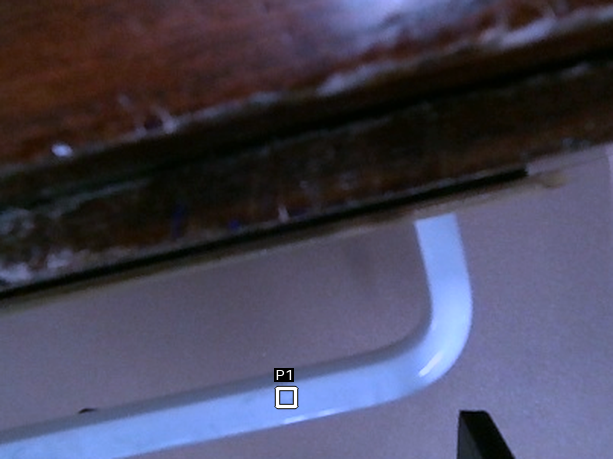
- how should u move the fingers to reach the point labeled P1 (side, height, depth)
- 4 millimeters to the right, 36 millimeters up, 57 millimeters back.
